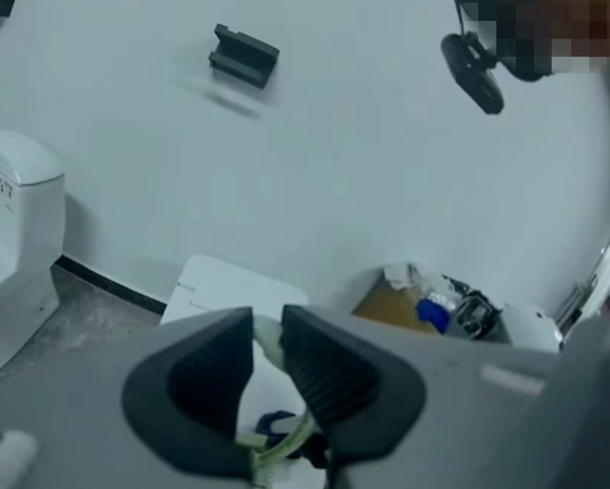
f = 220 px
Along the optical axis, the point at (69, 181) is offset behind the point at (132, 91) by 0.094 metres.
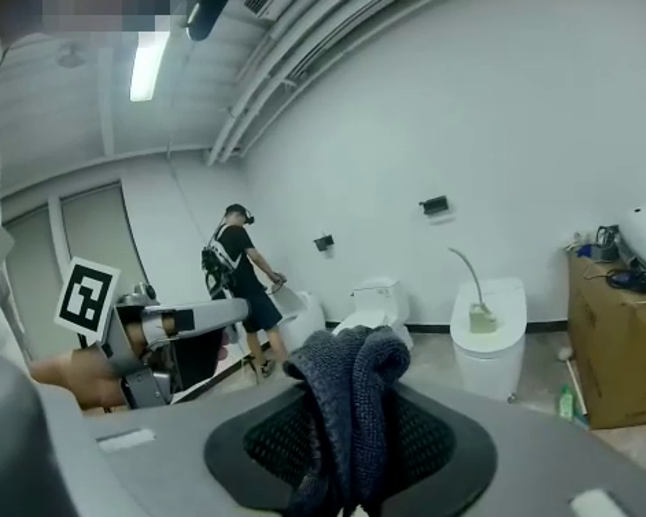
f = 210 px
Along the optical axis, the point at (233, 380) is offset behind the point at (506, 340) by 1.448 metres.
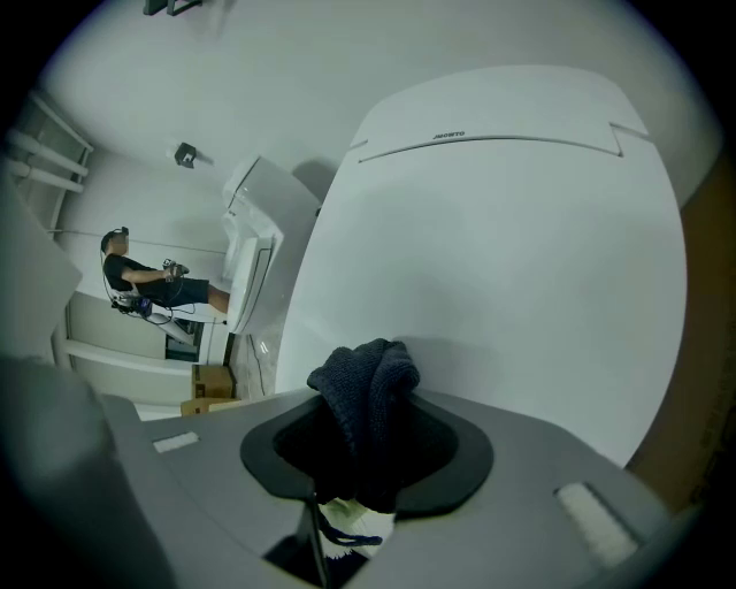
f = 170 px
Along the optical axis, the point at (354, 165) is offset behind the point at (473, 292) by 0.117 metres.
